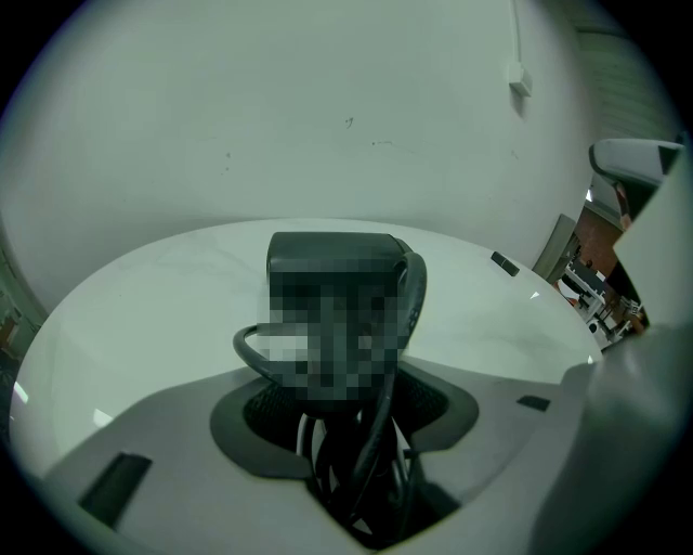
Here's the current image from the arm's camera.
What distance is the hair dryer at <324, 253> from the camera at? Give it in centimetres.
10.8
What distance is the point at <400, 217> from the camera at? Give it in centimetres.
40.0
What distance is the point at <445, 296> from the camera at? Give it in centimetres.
20.3
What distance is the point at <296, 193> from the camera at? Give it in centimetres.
31.3
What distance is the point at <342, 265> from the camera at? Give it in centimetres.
10.8
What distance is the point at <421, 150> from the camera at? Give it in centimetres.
30.3
